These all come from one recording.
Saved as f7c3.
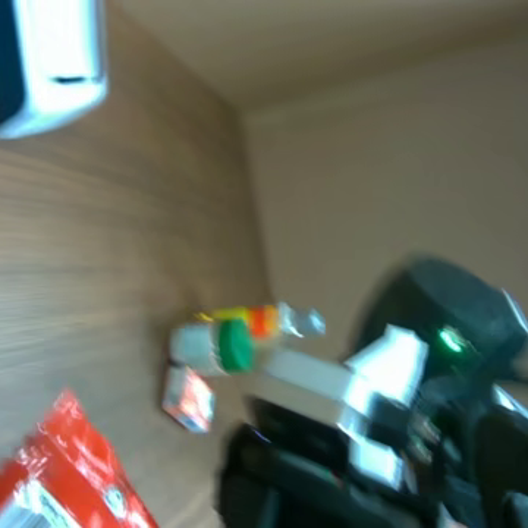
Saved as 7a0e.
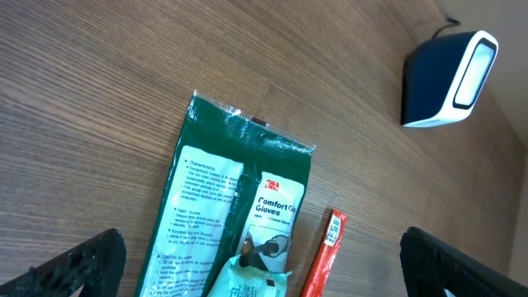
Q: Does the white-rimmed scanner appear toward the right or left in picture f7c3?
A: Left
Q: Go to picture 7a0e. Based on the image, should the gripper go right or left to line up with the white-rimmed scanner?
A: Right
